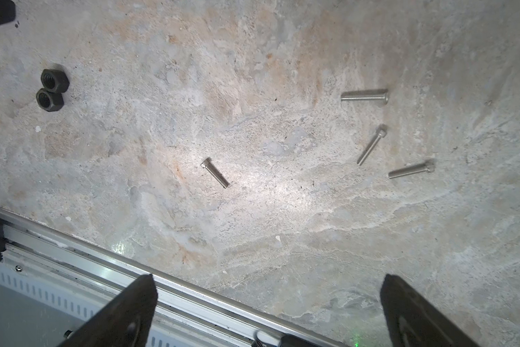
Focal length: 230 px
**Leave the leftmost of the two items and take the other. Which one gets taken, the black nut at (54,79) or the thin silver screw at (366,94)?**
the thin silver screw

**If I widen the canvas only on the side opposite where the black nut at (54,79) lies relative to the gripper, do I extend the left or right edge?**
right

